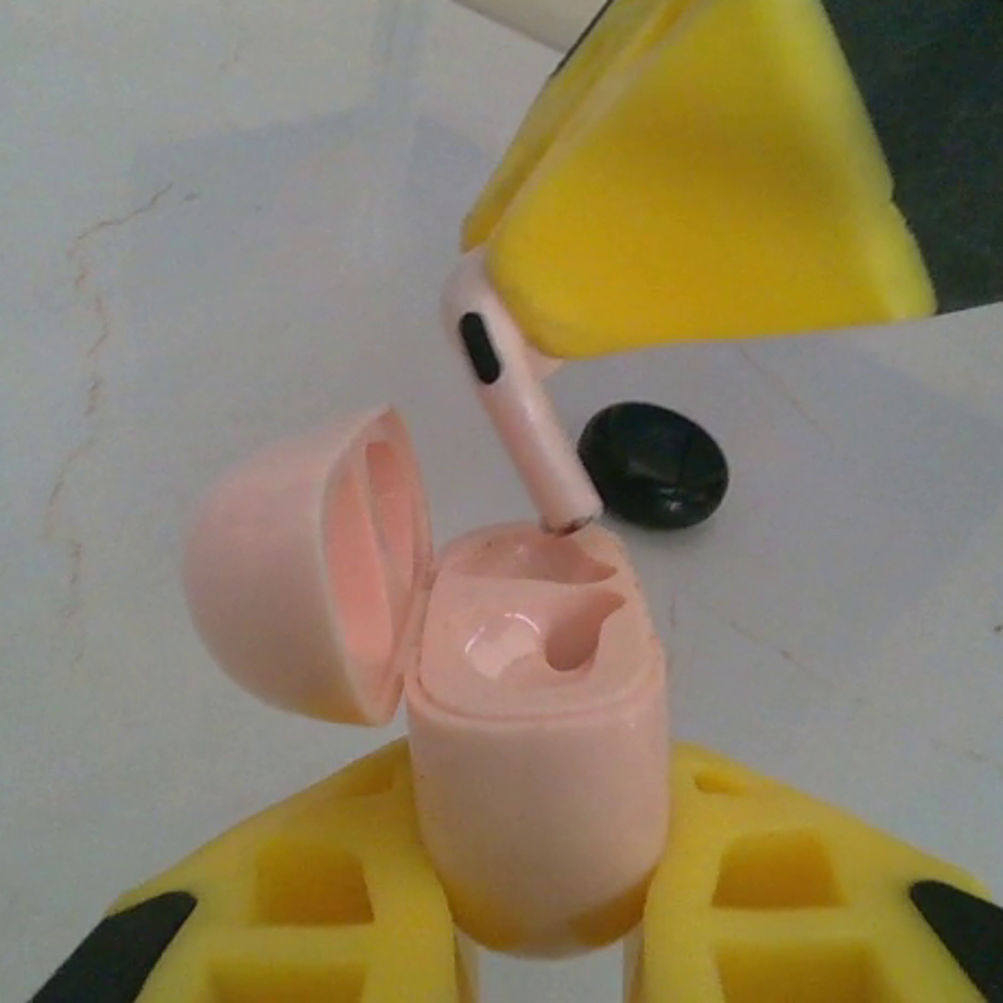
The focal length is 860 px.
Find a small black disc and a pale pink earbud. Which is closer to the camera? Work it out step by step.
Small black disc: pixel (652, 464), depth ≈ 26.4 cm
Pale pink earbud: pixel (512, 392), depth ≈ 8.6 cm
Depths: 8.6 < 26.4
Closer: pale pink earbud
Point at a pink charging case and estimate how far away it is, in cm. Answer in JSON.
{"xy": [543, 765], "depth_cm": 5.8}
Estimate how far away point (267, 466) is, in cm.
7.2
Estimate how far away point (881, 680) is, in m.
0.249
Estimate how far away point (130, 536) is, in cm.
21.2
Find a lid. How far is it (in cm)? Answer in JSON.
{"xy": [302, 593], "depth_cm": 6.3}
